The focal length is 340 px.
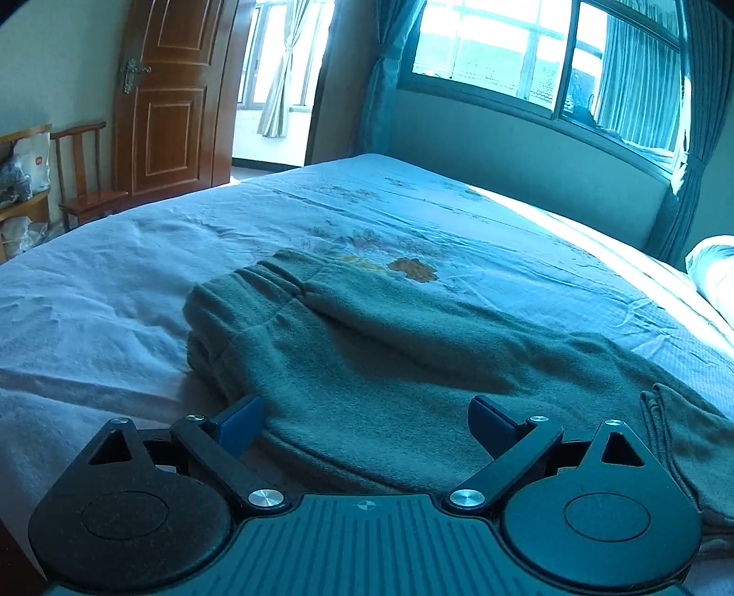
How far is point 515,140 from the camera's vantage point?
1371 mm

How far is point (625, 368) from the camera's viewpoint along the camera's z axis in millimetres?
252

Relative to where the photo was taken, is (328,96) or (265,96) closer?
(328,96)

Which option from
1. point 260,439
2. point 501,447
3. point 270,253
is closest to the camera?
point 501,447

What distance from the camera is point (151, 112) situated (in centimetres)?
131.2

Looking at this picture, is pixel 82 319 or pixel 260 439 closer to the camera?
pixel 260 439

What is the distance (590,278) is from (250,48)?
4.079 metres

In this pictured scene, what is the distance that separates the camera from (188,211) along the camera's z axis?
15.88 inches

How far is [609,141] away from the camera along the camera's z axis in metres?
1.237

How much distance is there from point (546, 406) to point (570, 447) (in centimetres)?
14.1

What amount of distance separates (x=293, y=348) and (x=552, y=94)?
1.888 meters

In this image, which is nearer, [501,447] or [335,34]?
[501,447]

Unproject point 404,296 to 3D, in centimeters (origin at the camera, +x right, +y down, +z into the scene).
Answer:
(3.0, -1.8, 27.4)

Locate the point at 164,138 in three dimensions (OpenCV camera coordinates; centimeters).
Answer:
(-113.6, -101.6, 148.5)

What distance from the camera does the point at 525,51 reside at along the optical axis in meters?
1.289

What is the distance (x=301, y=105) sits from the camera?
292.4 cm

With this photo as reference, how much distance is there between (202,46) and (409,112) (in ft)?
4.293

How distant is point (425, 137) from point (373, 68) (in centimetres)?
42.8

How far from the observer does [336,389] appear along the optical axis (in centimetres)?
18.1

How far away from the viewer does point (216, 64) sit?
1525 mm

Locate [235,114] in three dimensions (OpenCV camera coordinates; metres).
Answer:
(-0.896, -1.386, 1.906)

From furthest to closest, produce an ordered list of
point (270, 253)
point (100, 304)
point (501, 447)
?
point (270, 253), point (100, 304), point (501, 447)

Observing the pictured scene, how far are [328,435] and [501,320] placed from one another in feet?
0.647
